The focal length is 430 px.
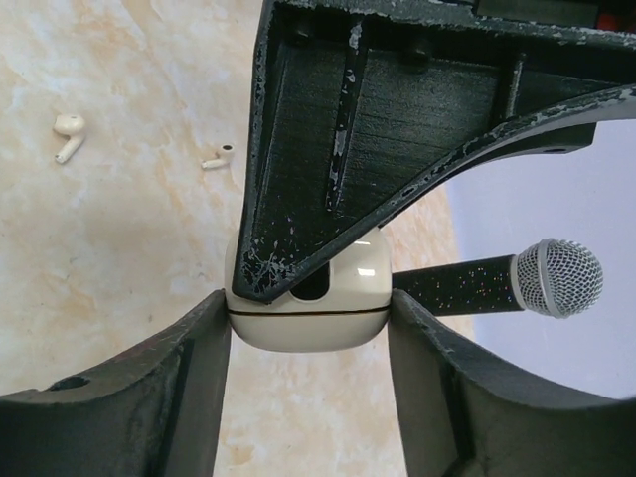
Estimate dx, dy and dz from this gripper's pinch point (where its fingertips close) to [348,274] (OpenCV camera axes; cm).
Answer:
(1.1, -1.1, -2.0)

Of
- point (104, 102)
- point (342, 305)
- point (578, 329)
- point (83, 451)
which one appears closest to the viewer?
point (83, 451)

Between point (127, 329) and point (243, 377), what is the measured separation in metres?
0.099

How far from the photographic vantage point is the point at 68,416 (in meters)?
0.049

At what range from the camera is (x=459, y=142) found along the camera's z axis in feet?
0.345

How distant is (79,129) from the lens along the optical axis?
275 millimetres

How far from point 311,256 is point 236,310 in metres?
0.031

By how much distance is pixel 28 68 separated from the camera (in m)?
0.265

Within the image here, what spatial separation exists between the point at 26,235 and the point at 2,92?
0.086m

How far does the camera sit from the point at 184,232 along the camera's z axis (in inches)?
12.66

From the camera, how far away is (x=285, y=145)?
114 mm

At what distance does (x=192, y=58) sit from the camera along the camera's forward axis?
14.07 inches

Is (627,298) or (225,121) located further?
(627,298)

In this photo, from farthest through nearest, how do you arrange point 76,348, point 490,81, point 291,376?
point 291,376 → point 76,348 → point 490,81

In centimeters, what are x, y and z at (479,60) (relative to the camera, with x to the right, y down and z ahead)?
(3.8, -4.2, 10.0)

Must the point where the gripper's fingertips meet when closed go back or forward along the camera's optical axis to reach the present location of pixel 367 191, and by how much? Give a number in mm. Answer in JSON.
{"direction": "back", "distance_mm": 37}

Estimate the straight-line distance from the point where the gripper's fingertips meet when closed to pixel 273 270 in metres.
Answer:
0.032

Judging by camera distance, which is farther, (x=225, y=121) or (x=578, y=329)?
(x=578, y=329)

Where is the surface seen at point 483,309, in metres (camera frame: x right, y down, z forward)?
(0.115, 0.049, 0.297)

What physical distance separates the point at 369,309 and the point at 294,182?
0.151 ft

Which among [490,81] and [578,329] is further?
[578,329]

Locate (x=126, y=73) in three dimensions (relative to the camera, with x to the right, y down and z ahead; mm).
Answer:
(-139, -120, 312)

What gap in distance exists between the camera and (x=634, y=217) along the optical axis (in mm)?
522

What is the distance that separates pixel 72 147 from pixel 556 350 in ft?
2.024

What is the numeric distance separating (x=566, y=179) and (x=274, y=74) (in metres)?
0.579

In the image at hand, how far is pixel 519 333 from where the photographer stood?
2.029 feet

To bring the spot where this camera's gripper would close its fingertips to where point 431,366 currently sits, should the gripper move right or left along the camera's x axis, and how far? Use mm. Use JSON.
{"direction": "right", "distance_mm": 26}
